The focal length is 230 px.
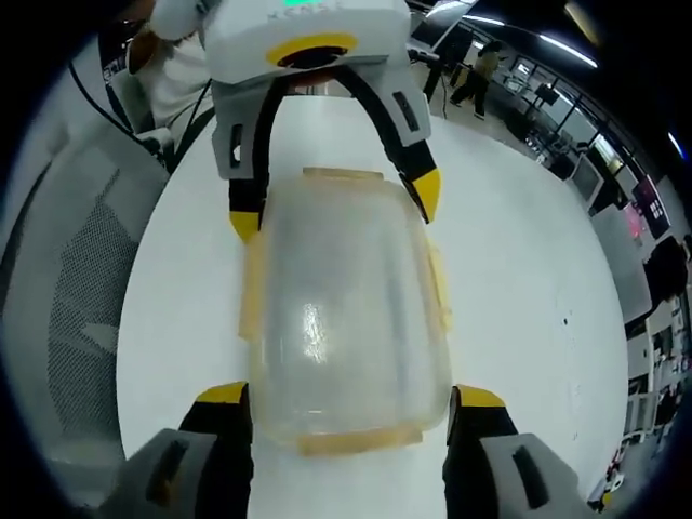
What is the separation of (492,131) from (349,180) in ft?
11.547

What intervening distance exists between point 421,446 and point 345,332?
127mm

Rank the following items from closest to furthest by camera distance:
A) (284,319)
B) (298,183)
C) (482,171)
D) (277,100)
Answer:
(277,100) < (284,319) < (298,183) < (482,171)

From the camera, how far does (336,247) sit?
173mm

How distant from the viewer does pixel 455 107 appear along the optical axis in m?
2.326

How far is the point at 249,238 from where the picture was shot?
0.487 ft

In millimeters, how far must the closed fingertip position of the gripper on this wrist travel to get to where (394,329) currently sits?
43

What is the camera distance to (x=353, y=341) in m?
0.154

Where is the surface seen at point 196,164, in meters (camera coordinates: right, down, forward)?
(-0.215, -0.157, 0.243)

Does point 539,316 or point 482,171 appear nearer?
point 539,316

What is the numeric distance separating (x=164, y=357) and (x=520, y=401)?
1.214 feet

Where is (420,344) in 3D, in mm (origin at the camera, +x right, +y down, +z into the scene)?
(54, 51, 158)

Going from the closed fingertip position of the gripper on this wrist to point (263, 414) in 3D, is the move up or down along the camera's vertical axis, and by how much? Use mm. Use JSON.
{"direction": "down", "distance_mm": 35}

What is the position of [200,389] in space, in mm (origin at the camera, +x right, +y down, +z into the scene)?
(-122, 95, 142)

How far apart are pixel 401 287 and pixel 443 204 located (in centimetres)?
16.9

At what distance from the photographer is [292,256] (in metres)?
0.165

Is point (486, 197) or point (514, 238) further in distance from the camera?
point (486, 197)

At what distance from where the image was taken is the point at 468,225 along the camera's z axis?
266 mm

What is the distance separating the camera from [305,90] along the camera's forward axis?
1237 mm

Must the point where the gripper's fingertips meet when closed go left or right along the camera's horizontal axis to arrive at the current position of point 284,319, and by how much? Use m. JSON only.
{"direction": "left", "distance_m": 0.055}

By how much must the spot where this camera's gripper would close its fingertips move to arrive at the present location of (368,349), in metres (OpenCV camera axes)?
(0.003, -0.003, 0.025)

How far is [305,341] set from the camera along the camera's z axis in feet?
0.493

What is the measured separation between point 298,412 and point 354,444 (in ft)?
0.139

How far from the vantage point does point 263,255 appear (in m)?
0.156

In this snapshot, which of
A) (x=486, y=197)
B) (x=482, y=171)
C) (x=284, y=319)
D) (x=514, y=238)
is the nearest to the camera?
(x=284, y=319)

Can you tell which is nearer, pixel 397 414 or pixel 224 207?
pixel 397 414

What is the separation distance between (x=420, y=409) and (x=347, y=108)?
479mm
